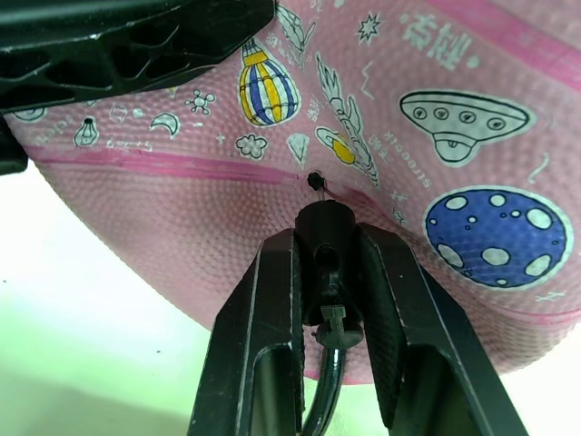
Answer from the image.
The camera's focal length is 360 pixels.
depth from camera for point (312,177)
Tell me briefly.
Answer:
Point (312,177) has a depth from the camera of 109 millimetres.
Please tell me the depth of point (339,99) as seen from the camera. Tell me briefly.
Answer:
From where the picture was taken, point (339,99) is about 82 millimetres away.
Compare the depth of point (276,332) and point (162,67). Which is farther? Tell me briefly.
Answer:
In this photo, of point (276,332) and point (162,67), the more distant one is point (162,67).
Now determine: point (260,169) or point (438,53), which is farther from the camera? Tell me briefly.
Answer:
Of the two, point (260,169) and point (438,53), the farther is point (260,169).
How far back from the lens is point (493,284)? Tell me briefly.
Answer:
From where the picture was taken, point (493,284) is about 72 millimetres away.
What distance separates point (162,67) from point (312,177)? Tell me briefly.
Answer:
distance from point (162,67) to point (312,177) is roughly 51 millimetres
